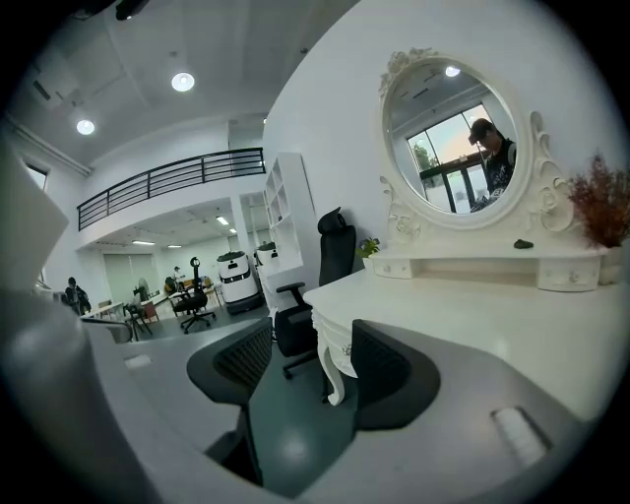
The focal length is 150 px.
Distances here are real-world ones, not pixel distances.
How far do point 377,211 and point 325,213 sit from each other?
584 millimetres

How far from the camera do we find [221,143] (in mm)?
2985

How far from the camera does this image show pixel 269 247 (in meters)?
2.638

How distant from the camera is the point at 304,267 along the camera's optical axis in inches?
53.18

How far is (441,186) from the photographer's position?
15.69 inches

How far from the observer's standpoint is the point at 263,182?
3312 millimetres

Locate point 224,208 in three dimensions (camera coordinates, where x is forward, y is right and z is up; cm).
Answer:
(353.3, -234.6, 110.1)

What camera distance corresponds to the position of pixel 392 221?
593 millimetres

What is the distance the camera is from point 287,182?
1.337 metres

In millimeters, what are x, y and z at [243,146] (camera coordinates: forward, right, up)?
(3293, -1866, 2768)

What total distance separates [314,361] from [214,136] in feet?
16.511

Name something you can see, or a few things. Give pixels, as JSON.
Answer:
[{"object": "oval mirror", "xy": [448, 139]}, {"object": "cream dressing table", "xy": [472, 320]}]

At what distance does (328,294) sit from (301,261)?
0.838m

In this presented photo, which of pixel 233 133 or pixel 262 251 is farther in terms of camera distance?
pixel 233 133

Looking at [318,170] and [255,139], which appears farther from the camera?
[255,139]

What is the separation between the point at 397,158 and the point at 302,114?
121.8 cm

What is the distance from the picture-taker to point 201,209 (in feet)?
10.170

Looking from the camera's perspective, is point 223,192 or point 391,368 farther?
point 223,192
